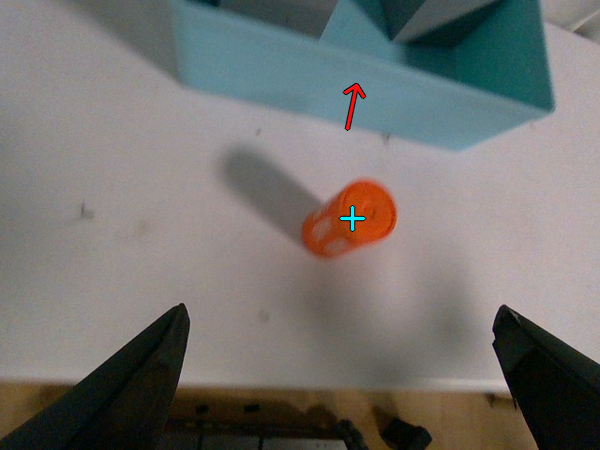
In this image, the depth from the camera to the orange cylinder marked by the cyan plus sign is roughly 24.9 centimeters.
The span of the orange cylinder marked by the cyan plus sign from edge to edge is 3.9 centimeters.
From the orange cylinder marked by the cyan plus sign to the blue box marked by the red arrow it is 11.6 centimeters.
